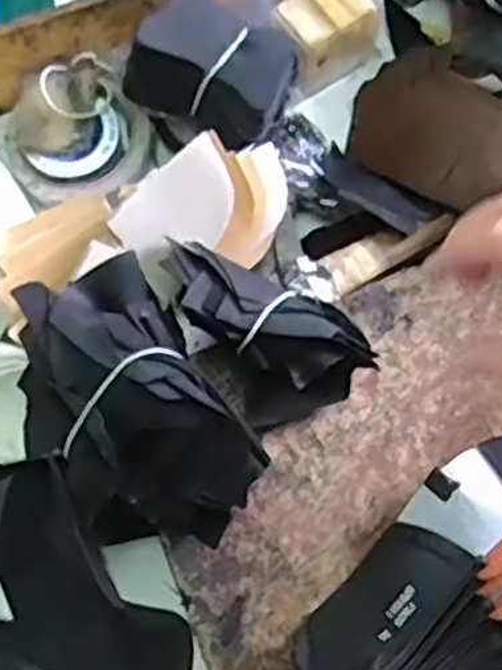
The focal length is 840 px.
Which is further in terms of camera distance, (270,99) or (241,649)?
(270,99)

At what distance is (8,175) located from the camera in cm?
59.5

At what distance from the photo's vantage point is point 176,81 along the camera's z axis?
0.559 meters

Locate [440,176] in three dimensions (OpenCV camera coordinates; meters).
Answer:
(0.128, -0.106, 0.575)

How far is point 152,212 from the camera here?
523 millimetres

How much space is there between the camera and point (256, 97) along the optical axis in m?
0.546

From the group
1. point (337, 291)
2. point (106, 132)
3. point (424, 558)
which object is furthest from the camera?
point (106, 132)

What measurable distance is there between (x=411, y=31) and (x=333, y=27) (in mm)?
78

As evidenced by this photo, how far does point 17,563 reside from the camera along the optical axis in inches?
20.46

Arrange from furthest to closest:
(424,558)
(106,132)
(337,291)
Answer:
(106,132)
(337,291)
(424,558)

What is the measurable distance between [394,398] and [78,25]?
12.78 inches

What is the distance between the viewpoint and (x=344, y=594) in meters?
0.474

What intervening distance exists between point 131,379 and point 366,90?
0.299 metres

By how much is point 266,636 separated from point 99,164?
327 millimetres

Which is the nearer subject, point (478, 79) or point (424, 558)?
point (424, 558)

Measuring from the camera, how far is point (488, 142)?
555mm

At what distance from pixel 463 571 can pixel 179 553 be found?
0.166 m

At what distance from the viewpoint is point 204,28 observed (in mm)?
558

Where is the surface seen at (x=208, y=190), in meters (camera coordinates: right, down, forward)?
(-0.026, -0.088, 0.526)

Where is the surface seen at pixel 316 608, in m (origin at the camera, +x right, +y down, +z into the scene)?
(0.038, 0.160, 0.482)

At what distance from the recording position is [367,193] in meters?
0.567

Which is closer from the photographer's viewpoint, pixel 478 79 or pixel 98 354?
pixel 98 354

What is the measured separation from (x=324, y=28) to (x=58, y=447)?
0.332 m
